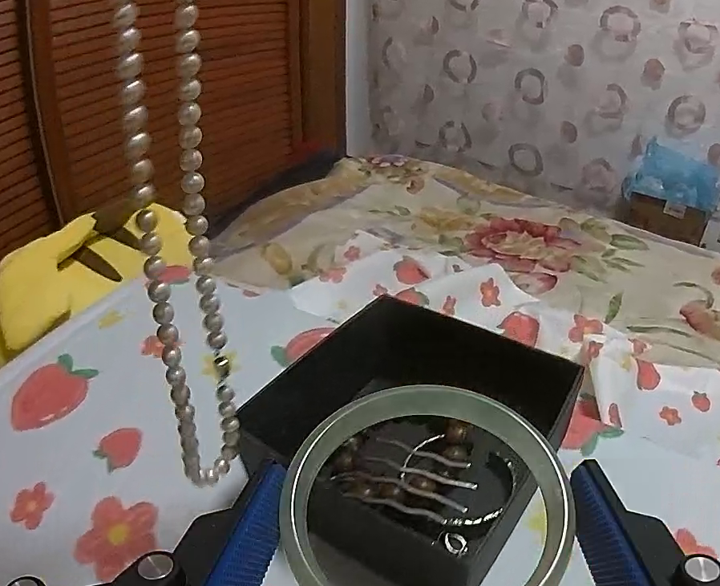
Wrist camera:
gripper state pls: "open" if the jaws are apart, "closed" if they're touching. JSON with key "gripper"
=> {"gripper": "open"}
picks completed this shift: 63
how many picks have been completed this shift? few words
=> 63 picks
camera to the spot at (312, 164) distance pls
Answer in centimetres.
=> 134.2 cm.
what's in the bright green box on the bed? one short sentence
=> The box is black, not green, and it has some jewelry in it.
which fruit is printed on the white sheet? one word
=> Strawberries
From this vantage point, how far off is the open black jewelry box at (417, 445) in centimetres?
=> 25.8 cm.
distance from the open black jewelry box at (417, 445) to the spot at (312, 164) in centimetres?
=> 118.1 cm.
Estimate depth: the spot at (349, 209). Answer in centimetres.
=> 117.7 cm.
